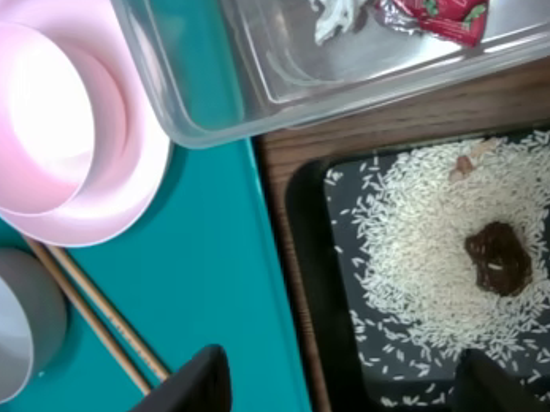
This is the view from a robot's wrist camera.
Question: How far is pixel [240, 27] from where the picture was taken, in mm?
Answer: About 312 millimetres.

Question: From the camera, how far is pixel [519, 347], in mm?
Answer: About 295 millimetres.

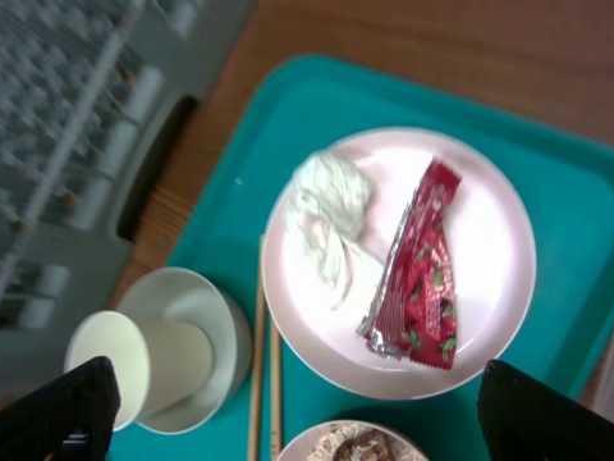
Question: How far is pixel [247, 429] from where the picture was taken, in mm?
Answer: About 322 millimetres.

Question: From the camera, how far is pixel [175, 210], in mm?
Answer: About 391 millimetres.

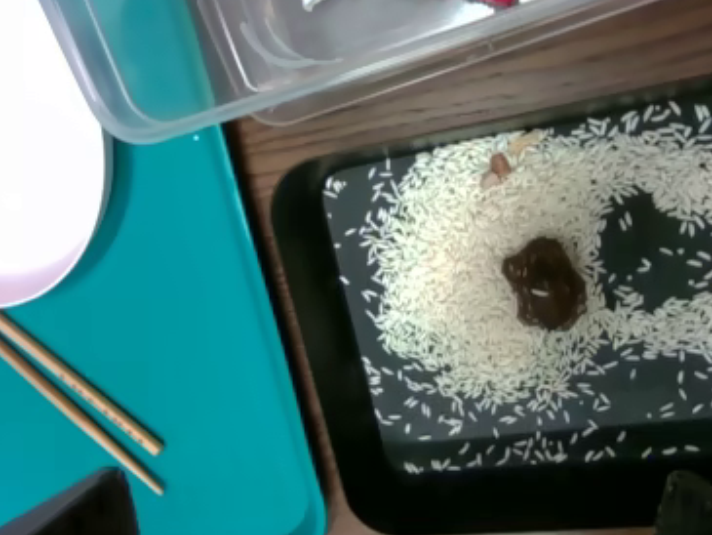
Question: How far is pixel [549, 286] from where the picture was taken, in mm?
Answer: About 265 millimetres.

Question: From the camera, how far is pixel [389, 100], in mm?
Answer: About 290 millimetres.

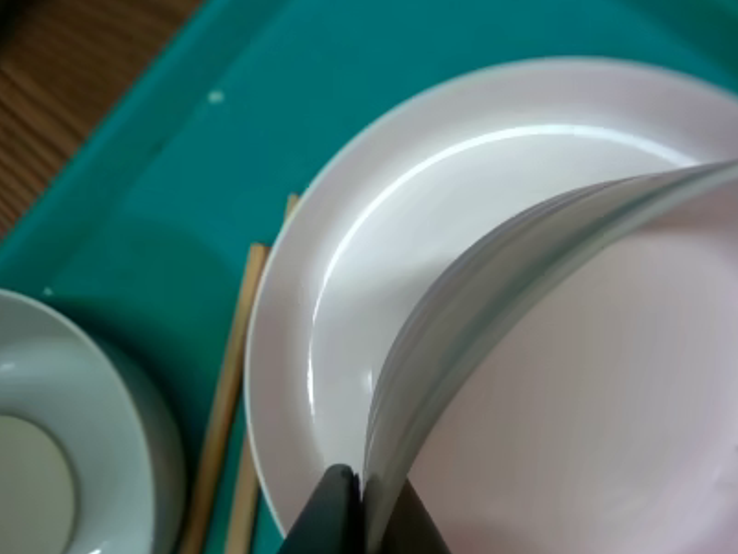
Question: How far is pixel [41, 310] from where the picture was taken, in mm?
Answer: About 163 millimetres.

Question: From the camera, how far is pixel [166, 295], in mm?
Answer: About 208 millimetres.

